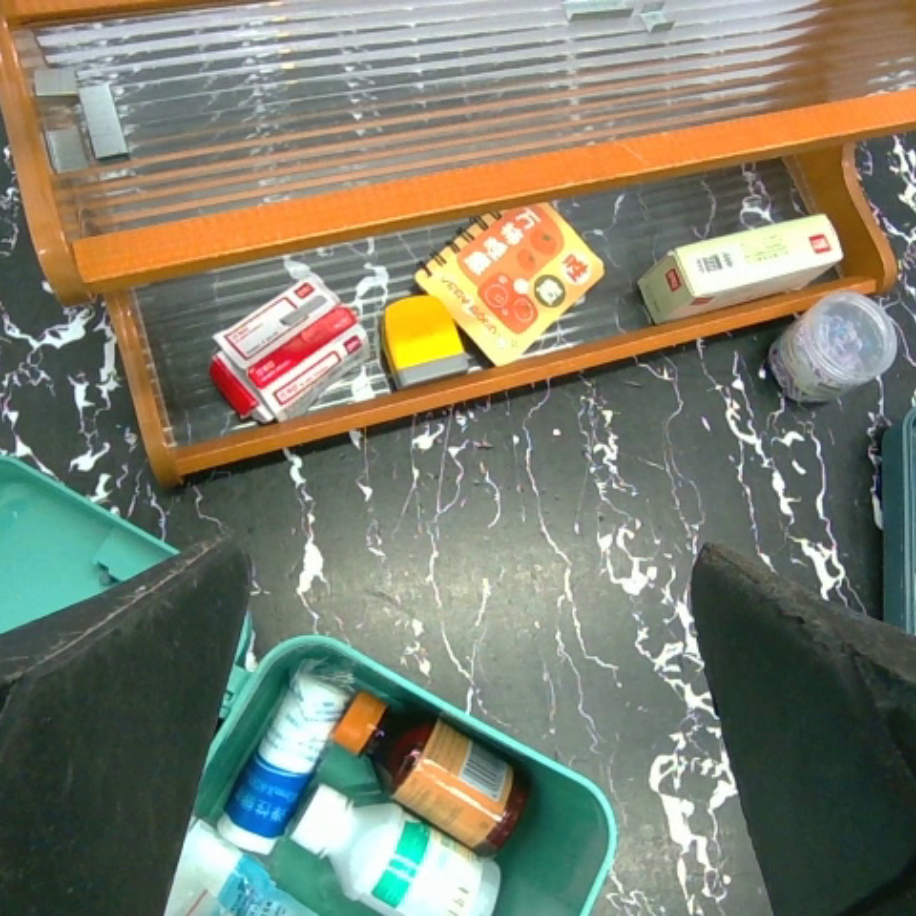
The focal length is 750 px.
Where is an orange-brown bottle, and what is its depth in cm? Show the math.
Pixel: (436, 771)
Edges: (346, 713), (516, 823)
Size in the image = sqrt((516 - 346)^2 + (823 - 713)^2) = 202 px
Real size ≈ 9.7 cm
Depth = focal length * real size / size in the image = 750 * 9.7 / 202 = 36.0 cm
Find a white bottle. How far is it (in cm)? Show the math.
Pixel: (270, 787)
Edges: (240, 845), (324, 678)
Size in the image = sqrt((324 - 240)^2 + (845 - 678)^2) = 187 px
Real size ≈ 8.5 cm
Depth = focal length * real size / size in the image = 750 * 8.5 / 187 = 34.1 cm
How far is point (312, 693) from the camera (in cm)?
36.8
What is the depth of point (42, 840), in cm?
8.1
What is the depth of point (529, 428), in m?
0.464
